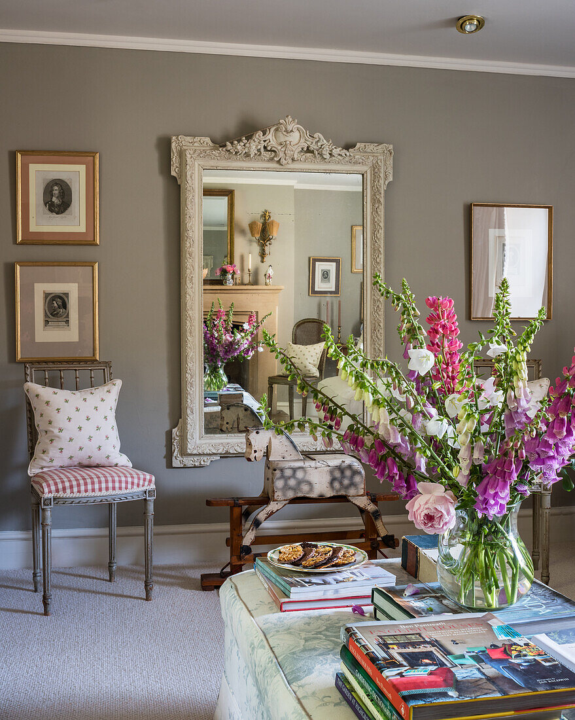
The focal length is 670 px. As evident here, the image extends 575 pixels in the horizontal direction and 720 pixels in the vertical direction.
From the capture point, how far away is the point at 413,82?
12.4ft

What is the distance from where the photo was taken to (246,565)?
3436mm

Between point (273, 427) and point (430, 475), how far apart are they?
35 centimetres

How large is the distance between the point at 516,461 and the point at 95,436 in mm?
2365

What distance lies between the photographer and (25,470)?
3.51 meters

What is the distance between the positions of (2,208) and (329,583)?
9.01 feet

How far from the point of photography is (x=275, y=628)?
4.72 feet

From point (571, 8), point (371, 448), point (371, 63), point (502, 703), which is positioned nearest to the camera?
point (502, 703)

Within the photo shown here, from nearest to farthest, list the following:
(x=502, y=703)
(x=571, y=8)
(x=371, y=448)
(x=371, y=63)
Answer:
1. (x=502, y=703)
2. (x=371, y=448)
3. (x=571, y=8)
4. (x=371, y=63)

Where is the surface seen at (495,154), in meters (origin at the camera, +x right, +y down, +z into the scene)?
(1.20, -1.18, 3.89)

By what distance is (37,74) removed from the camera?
3.44 m

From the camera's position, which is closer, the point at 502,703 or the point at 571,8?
the point at 502,703

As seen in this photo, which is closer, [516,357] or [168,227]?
[516,357]

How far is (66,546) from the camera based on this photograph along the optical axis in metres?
3.55

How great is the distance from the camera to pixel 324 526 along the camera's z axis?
3.81 metres

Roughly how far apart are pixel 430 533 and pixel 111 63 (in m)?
3.15

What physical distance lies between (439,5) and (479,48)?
60 centimetres

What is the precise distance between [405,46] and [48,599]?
3257 millimetres

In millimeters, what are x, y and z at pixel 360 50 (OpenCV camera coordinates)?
(395, -1682, 3666)

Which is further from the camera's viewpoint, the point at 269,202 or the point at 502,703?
the point at 269,202

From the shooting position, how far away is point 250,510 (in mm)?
3289

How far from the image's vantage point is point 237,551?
124 inches

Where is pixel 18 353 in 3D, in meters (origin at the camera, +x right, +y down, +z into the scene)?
(-1.38, -0.03, 3.45)
